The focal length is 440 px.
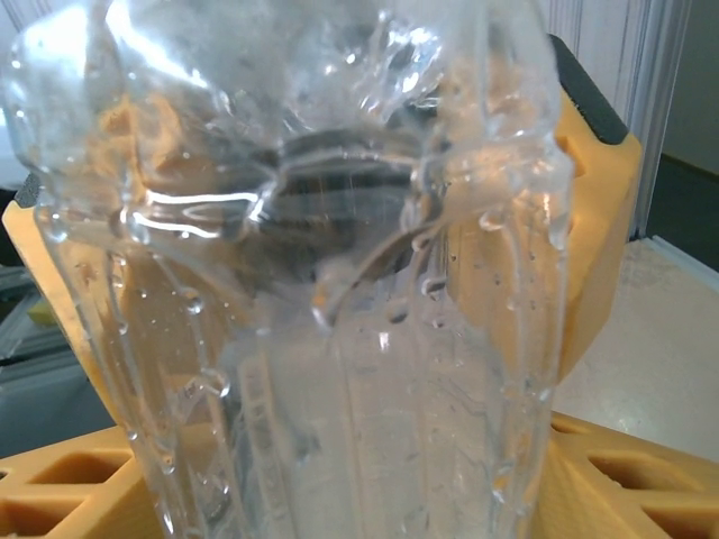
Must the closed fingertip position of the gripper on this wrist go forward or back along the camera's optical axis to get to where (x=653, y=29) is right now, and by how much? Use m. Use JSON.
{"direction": "forward", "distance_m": 0.571}

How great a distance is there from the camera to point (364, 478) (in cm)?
6.3

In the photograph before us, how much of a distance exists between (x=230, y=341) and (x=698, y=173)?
10.477 feet

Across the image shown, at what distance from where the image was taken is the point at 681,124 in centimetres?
249.0

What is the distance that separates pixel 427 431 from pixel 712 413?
61.3cm

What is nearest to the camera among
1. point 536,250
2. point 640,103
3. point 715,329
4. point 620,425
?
point 536,250

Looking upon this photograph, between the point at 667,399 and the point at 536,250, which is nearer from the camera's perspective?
the point at 536,250

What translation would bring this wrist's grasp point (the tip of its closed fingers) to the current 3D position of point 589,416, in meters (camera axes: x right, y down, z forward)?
(0.279, 0.146, 0.435)

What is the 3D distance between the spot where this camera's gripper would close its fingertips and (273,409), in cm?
3.9

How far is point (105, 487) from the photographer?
6.2cm

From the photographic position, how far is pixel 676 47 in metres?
0.670

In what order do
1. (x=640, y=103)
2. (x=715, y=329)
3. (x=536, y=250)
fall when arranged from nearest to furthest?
(x=536, y=250), (x=715, y=329), (x=640, y=103)

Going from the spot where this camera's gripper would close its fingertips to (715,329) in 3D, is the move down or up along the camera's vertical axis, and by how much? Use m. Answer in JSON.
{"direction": "down", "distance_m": 0.053}

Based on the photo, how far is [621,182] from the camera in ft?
0.210

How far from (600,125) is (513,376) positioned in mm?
44

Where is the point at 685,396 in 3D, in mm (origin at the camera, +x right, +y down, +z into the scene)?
(396, 157, 528)

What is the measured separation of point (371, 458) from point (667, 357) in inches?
26.18

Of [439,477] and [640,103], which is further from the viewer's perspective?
[640,103]

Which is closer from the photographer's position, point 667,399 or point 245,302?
point 245,302

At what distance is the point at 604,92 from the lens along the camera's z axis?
2.354ft

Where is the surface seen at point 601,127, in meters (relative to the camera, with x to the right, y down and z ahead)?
(0.039, -0.022, 0.071)

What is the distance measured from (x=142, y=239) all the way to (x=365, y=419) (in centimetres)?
3.9

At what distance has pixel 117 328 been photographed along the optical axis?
0.057 m

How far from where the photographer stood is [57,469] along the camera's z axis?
0.068 meters

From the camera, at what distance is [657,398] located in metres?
0.532

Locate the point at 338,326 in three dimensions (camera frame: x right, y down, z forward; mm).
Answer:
(-2, 8, 58)

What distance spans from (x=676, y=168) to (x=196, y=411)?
3.274m
